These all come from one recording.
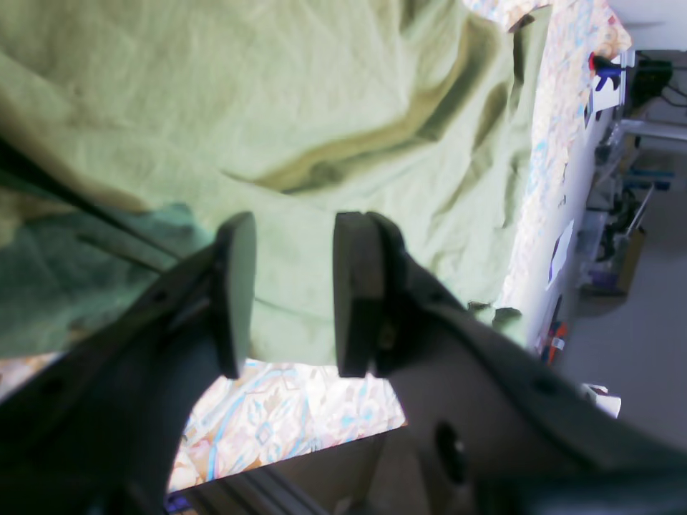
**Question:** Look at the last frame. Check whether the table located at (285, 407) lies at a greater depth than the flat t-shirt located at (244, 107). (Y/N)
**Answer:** Y

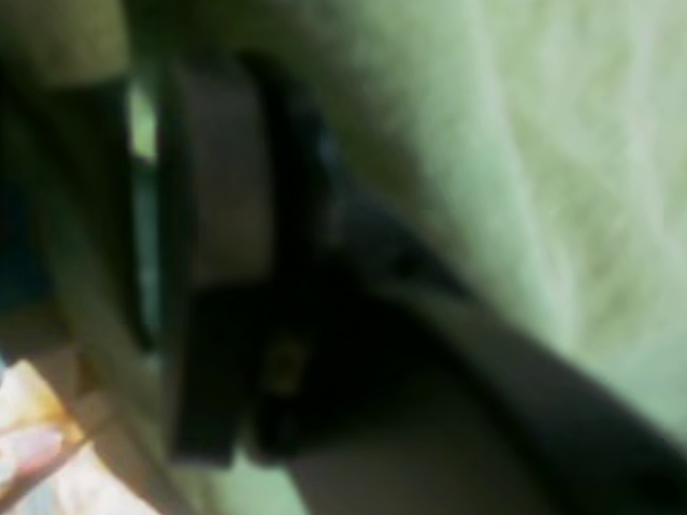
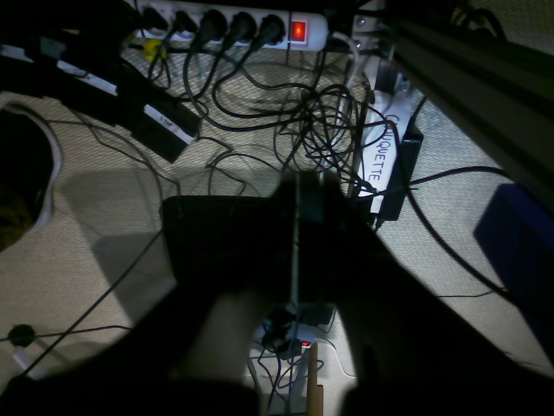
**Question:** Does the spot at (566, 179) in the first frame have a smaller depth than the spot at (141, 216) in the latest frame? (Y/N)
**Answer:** N

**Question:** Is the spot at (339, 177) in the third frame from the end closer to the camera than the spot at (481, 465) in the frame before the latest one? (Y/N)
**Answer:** N

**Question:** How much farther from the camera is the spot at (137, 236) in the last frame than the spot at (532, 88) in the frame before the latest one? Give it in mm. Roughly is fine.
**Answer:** 517 millimetres

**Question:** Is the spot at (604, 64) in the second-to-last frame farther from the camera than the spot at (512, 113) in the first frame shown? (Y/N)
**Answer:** N

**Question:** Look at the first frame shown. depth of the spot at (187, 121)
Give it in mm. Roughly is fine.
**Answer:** Approximately 160 millimetres

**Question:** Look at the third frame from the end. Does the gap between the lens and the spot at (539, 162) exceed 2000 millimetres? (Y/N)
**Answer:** N

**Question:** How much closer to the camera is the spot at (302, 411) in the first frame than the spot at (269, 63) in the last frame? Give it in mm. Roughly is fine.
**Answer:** 217 millimetres

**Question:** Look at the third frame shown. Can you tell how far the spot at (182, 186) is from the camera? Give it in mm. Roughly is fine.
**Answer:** Approximately 631 millimetres

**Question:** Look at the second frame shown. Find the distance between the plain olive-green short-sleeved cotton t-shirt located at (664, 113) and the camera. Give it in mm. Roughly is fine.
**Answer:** Approximately 223 millimetres

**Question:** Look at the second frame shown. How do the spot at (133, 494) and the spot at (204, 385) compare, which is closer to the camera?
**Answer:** The spot at (204, 385)

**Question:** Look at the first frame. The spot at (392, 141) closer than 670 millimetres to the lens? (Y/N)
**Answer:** Y

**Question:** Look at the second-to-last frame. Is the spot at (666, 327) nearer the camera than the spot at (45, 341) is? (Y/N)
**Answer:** N

